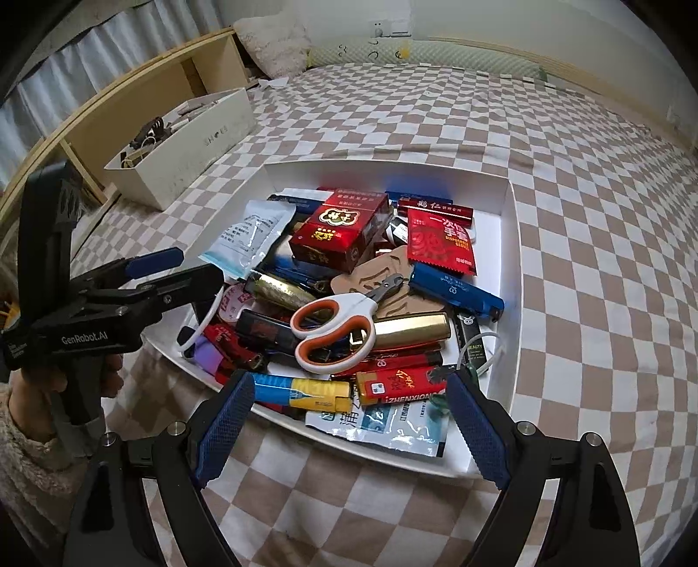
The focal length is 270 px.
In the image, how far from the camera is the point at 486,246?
0.240 m

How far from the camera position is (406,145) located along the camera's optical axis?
35.1cm

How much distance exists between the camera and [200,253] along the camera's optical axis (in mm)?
268

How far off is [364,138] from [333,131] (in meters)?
0.073

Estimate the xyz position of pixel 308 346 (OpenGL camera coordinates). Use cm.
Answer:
(-2.8, -3.0, -17.2)

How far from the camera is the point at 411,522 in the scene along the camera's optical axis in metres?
0.132

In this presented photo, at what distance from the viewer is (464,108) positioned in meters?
0.406

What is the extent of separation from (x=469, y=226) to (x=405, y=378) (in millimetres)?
171

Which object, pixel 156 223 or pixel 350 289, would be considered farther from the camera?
pixel 156 223

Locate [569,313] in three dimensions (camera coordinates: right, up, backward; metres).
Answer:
(0.197, -0.012, -0.185)

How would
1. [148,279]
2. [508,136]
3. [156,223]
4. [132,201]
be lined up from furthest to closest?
[132,201] > [156,223] > [508,136] > [148,279]

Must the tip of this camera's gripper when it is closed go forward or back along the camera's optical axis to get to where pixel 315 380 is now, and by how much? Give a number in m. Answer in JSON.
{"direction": "forward", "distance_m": 0.039}

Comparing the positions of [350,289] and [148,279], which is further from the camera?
[148,279]

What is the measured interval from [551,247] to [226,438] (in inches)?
12.26

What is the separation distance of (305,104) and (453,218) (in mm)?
541

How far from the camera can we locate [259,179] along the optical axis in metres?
0.323

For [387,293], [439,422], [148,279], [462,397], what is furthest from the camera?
[148,279]

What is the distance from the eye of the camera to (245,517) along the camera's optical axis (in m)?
0.143

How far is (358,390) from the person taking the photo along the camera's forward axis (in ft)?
0.526

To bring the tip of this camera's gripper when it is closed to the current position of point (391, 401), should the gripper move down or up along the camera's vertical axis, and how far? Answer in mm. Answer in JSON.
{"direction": "down", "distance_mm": 25}

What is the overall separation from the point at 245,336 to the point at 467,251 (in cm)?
19.9

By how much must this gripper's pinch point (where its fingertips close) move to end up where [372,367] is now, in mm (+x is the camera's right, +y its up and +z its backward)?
(13, -8, -44)

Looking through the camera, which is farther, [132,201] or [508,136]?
[132,201]

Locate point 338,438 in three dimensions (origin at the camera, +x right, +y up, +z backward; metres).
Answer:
(-0.009, -0.086, -0.152)

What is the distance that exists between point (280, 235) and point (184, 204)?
0.952 feet

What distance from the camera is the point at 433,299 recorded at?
0.657ft

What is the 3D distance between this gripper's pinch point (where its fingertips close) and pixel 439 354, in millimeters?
77
